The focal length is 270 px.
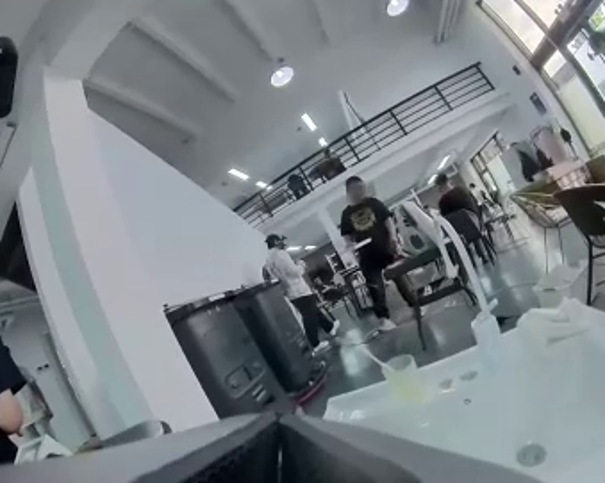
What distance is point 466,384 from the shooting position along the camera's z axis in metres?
0.494

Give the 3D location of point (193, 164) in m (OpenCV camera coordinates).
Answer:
(-3.037, -2.243, 7.315)

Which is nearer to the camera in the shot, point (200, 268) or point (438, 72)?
point (200, 268)

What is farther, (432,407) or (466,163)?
(466,163)

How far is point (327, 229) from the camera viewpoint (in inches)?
246.24

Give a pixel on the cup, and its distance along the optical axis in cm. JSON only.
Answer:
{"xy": [398, 375], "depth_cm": 53.8}

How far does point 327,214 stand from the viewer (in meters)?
6.272

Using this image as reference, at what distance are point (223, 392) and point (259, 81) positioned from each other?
6.904 metres

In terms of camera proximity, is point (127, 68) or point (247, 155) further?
point (247, 155)

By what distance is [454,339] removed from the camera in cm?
168.5

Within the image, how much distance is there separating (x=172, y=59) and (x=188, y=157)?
2.752m

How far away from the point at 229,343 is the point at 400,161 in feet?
19.203

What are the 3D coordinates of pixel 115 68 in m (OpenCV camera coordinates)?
(-3.468, -3.475, 4.181)

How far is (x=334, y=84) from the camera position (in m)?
6.822

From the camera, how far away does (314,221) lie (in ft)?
21.929

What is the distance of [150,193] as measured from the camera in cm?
266.9

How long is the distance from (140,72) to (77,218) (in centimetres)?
562.5

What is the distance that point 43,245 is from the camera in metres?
1.316
